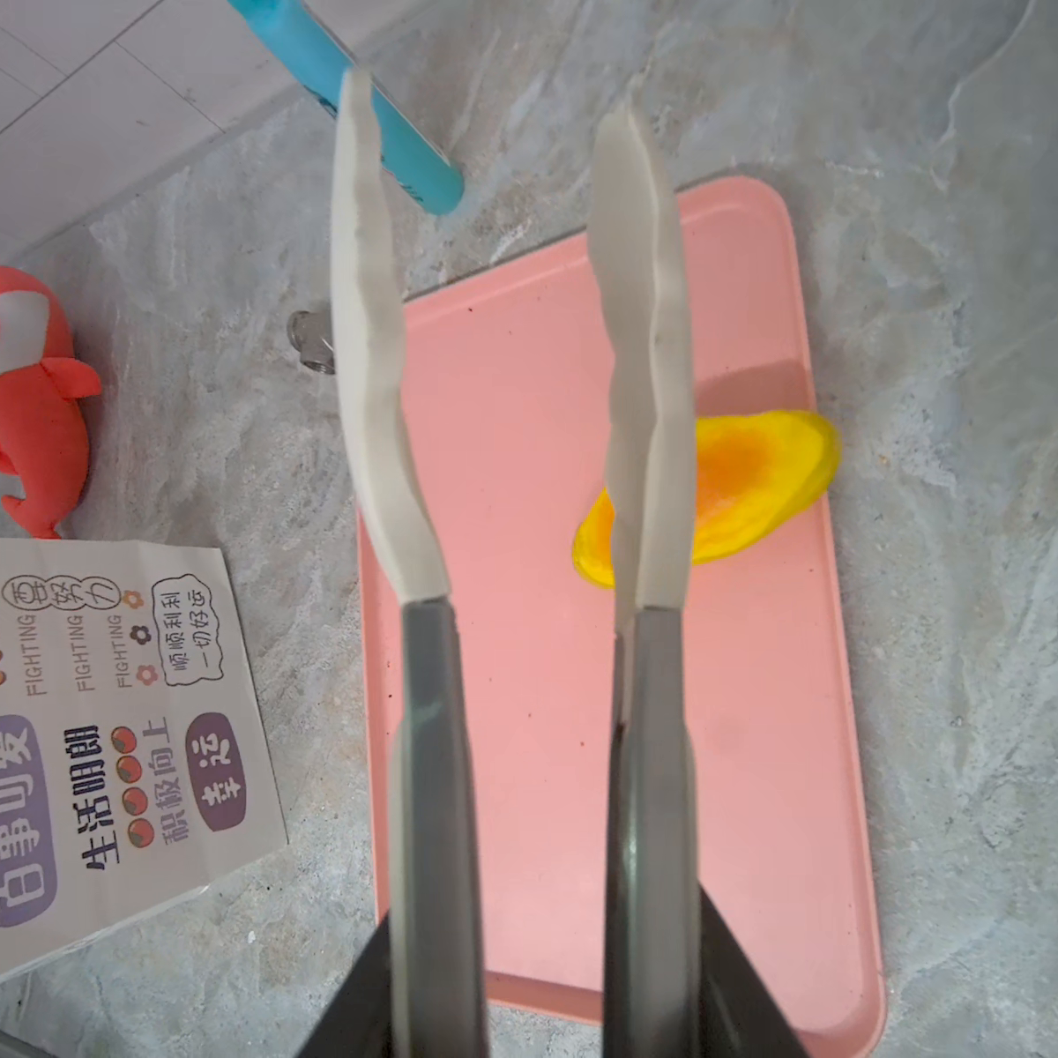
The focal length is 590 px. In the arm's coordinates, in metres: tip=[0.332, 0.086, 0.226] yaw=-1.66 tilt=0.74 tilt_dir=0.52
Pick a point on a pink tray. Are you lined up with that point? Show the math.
Pink tray: pixel (505, 380)
Going straight down, the gripper lands at: (540, 913)
Error right in the picture ≈ -0.126 m
Error up in the picture ≈ 0.184 m
Picture right, in the arm's axes = (cos(yaw), sin(yaw)) = (cos(-1.66), sin(-1.66)) = (-0.089, -0.996)
Picture up, in the arm's axes = (-sin(yaw), cos(yaw)) = (0.996, -0.089)
Move = error right * picture right + error up * picture up = -0.126 * (-0.089, -0.996) + 0.184 * (0.996, -0.089) = (0.194, 0.109) m
Target = tip + move = (0.332, 0.086) + (0.194, 0.109) = (0.526, 0.195) m
Length of the move = sqrt(0.194^2 + 0.109^2) = 0.223 m
Lined up (within 0.02 m)? 0.223 >= 0.02, so no
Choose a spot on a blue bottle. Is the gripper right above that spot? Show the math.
Blue bottle: pixel (300, 41)
Going straight down, the gripper lands at: (540, 913)
Error right in the picture ≈ -0.164 m
Error up in the picture ≈ 0.296 m
Picture right, in the arm's axes = (cos(yaw), sin(yaw)) = (cos(-1.66), sin(-1.66)) = (-0.089, -0.996)
Picture up, in the arm's axes = (-sin(yaw), cos(yaw)) = (0.996, -0.089)
Move = error right * picture right + error up * picture up = -0.164 * (-0.089, -0.996) + 0.296 * (0.996, -0.089) = (0.309, 0.137) m
Target = tip + move = (0.332, 0.086) + (0.309, 0.137) = (0.641, 0.223) m
Length of the move = sqrt(0.309^2 + 0.137^2) = 0.338 m
Lined up (within 0.02 m)? 0.338 >= 0.02, so no
